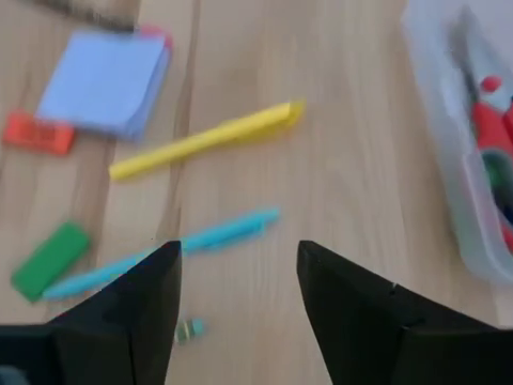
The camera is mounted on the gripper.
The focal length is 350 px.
Question: If this image were displayed normally, would the green eraser show up on the left or right half?
Answer: left

Question: If this picture were projected onto a screen, which side would the green eraser be on for the audience in front: right or left?
Answer: left

